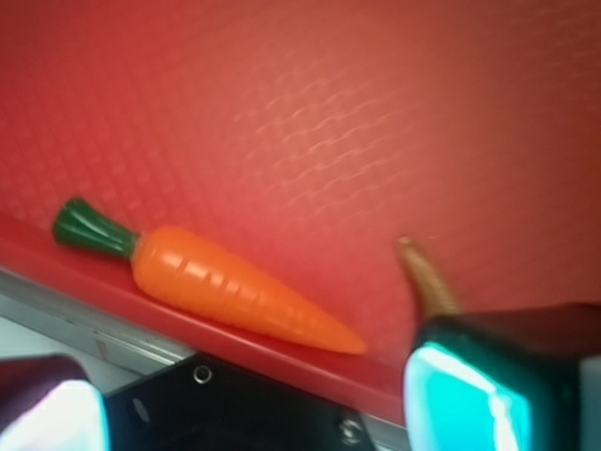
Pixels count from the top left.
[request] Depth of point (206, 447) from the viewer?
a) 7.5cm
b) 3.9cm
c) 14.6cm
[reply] c
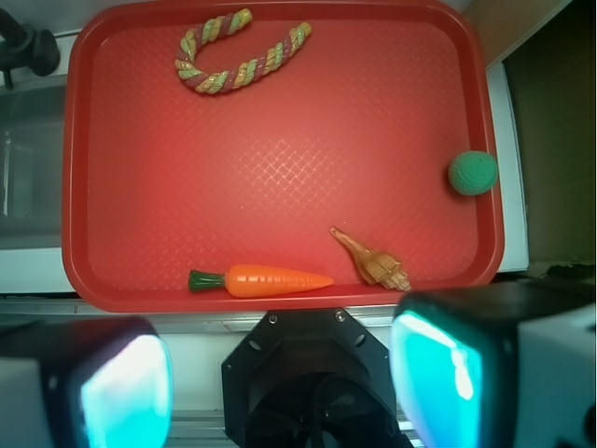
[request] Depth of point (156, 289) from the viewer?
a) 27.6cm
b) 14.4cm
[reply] a
